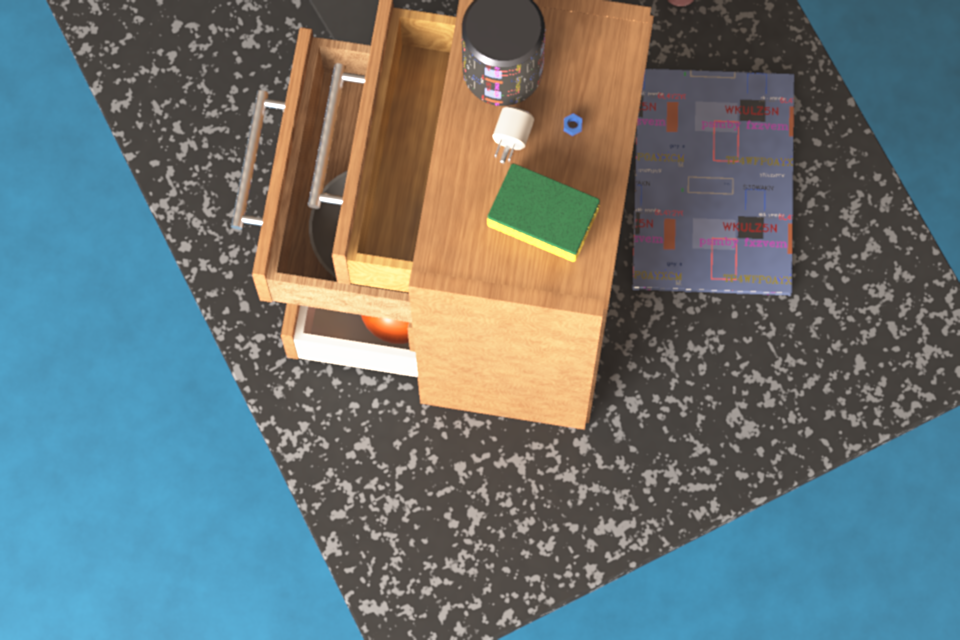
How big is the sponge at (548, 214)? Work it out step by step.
Actual size ≈ 8.8 cm
Edges: (498, 193), (588, 231)
Size in pixels = √((588 − 498)² + (231 − 193)²) = 98 px
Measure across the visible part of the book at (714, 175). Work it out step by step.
Actual size ≈ 25.0 cm
Edges: (711, 291), (717, 72)
Size in pixels = √((717 − 711)² + (291 − 72)²) = 219 px
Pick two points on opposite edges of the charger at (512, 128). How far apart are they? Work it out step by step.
Actual size ≈ 5.1 cm
Edges: (501, 162), (519, 109)
Size in pixels = √((519 − 501)² + (162 − 109)²) = 56 px
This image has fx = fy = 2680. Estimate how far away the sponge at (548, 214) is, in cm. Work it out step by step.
Distance = focal length × actual size ÷ size in pixels = 2680 × 8.8 ÷ 98 = 240.7 cm
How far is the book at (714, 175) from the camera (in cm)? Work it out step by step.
Distance = focal length × actual size ÷ size in pixels = 2680 × 25.0 ÷ 219 = 305.9 cm
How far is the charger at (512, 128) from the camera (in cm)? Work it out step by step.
Distance = focal length × actual size ÷ size in pixels = 2680 × 5.1 ÷ 56 = 244.1 cm
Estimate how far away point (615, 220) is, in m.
2.423
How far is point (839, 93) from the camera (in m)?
2.943
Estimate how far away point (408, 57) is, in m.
2.579
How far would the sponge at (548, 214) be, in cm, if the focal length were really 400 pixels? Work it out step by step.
Distance = focal length × actual size ÷ size in pixels = 400 × 8.8 ÷ 98 = 35.9 cm
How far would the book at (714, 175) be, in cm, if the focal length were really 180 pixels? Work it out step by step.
Distance = focal length × actual size ÷ size in pixels = 180 × 25.0 ÷ 219 = 20.5 cm
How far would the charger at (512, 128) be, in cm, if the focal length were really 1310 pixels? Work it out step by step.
Distance = focal length × actual size ÷ size in pixels = 1310 × 5.1 ÷ 56 = 119.3 cm
